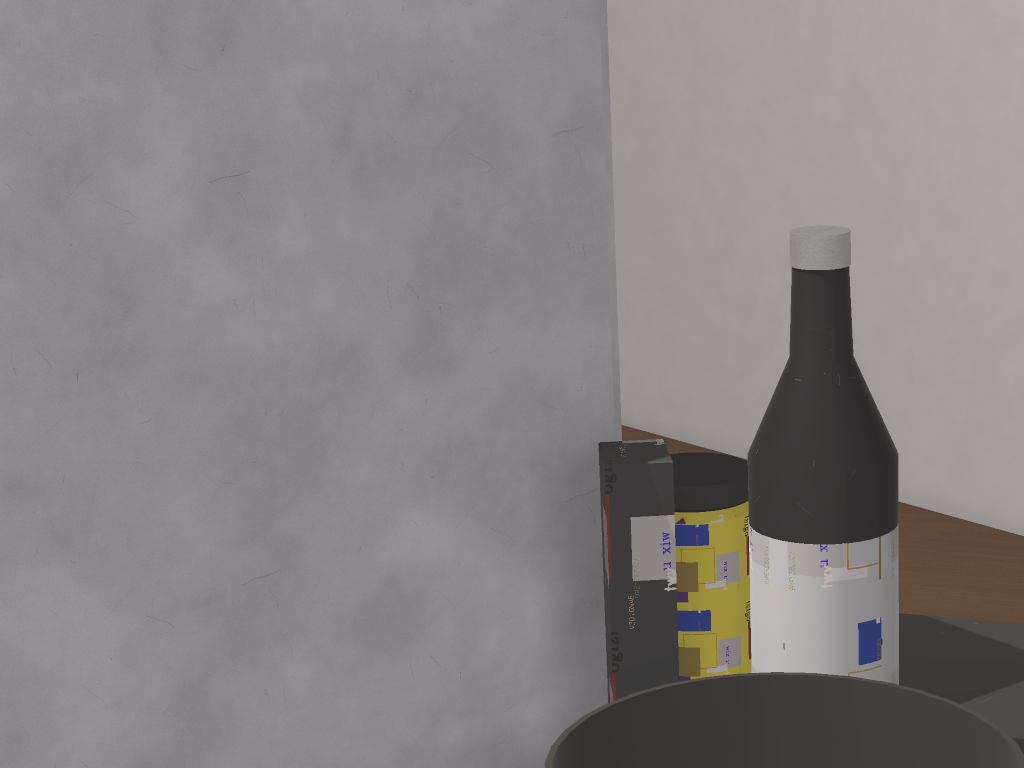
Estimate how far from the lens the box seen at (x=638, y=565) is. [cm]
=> 109.4
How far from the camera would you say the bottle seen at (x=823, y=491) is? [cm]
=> 102.6
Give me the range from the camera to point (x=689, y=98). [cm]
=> 454.3
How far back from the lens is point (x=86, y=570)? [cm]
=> 96.3
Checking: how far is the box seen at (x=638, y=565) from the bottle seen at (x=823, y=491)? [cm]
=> 11.8
